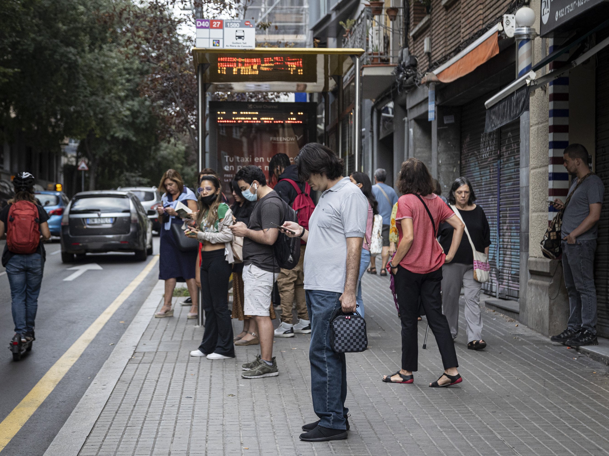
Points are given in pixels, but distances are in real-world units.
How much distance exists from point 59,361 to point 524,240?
5.48 m

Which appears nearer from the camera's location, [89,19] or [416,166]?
[416,166]

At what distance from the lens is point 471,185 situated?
7992 mm

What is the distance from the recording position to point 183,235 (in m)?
9.01

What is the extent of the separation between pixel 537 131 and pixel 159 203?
14.8 feet

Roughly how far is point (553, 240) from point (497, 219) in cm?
367

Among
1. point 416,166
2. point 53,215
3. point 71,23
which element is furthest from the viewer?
point 71,23

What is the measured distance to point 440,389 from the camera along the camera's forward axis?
5940 mm

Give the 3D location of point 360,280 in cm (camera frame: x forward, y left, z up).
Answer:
(704, -51, -48)

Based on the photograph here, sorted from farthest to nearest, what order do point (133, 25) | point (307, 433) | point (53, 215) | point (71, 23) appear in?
point (71, 23) > point (53, 215) > point (133, 25) > point (307, 433)

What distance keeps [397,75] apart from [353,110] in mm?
7363

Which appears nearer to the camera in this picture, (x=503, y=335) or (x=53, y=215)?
(x=503, y=335)

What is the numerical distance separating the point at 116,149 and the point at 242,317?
125 feet

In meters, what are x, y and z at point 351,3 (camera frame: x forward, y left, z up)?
(22.85, -1.41, 6.65)

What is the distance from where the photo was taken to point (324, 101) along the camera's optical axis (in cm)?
1114

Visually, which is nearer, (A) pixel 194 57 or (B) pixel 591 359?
(B) pixel 591 359

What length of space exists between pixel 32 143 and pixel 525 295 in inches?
1313

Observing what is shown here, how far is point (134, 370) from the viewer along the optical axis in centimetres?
659

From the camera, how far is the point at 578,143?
8.15 meters

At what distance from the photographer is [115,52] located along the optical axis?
108 feet

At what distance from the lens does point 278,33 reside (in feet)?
96.9

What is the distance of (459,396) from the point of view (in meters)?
5.72

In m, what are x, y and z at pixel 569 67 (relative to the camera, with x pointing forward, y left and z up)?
(7.66, -2.64, 1.60)
